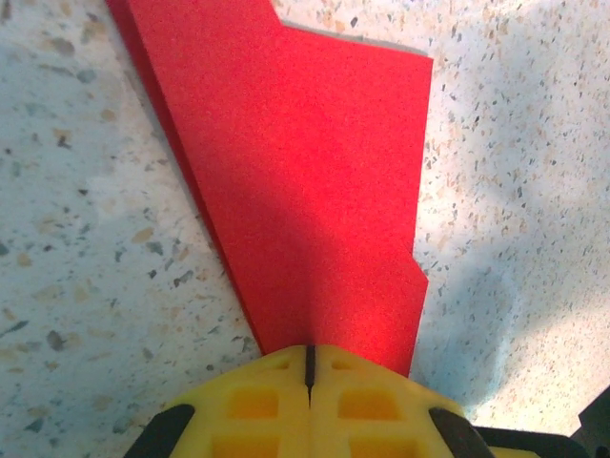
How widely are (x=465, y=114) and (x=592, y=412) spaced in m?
0.109

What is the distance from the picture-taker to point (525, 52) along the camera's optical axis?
0.123 m

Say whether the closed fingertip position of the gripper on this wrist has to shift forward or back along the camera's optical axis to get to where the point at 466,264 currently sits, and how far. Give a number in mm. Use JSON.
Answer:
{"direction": "forward", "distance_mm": 38}

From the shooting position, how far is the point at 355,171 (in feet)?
0.295

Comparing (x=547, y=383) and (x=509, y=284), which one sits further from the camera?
(x=547, y=383)

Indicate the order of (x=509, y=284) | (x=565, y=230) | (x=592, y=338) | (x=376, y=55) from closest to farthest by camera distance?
1. (x=376, y=55)
2. (x=509, y=284)
3. (x=565, y=230)
4. (x=592, y=338)

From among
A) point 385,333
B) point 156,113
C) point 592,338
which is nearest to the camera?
point 156,113

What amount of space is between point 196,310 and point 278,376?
21mm

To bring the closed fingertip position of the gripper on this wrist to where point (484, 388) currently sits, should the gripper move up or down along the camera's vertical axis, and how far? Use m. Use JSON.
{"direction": "down", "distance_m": 0.038}

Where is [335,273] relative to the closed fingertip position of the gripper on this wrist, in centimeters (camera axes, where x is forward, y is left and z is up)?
(0.0, -0.7, 2.3)

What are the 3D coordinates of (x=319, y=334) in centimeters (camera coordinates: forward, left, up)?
(9.4, -0.4, -2.7)

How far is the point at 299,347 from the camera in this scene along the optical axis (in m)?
0.086

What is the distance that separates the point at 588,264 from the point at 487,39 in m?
0.170

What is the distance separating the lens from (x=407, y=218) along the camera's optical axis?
0.347ft

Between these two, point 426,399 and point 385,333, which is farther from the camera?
point 385,333

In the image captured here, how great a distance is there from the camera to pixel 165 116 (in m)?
0.062

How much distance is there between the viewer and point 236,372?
0.075 metres

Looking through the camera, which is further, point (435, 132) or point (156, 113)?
point (435, 132)

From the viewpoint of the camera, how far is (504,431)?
10.6 cm

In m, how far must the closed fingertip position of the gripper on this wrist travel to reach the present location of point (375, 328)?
0.024

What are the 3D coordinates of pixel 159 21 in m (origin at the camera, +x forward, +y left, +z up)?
(0.058, 0.023, 0.033)

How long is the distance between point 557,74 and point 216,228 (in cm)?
14.4

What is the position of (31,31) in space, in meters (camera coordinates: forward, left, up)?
(0.050, 0.037, 0.027)

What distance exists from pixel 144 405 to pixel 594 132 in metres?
0.212

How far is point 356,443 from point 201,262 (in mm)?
42

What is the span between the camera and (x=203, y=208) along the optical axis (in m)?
0.069

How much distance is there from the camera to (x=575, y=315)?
21.9 cm
